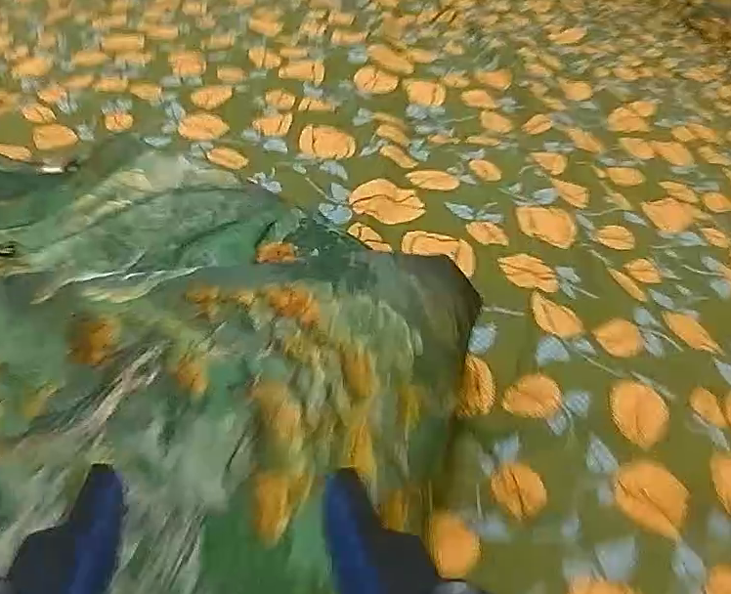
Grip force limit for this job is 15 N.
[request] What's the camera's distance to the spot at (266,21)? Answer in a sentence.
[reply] From the lens, the spot at (266,21) is about 0.701 m away.
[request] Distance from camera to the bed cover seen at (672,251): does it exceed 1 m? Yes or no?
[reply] No.
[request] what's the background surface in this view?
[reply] It's an olive-green sheet printed with orange flowers and pale blue leaves.
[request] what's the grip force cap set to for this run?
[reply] The grip force is capped at 15 N.
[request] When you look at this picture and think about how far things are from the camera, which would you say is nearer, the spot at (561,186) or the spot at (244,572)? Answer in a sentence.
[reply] Depth-wise, of the spot at (561,186) and the spot at (244,572), the nearer is the spot at (244,572).
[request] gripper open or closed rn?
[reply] Open, fingers apart
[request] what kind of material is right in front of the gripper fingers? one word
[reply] Fabric
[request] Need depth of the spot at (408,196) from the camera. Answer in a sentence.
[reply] From the viewpoint of this photo, the spot at (408,196) is 0.425 m away.
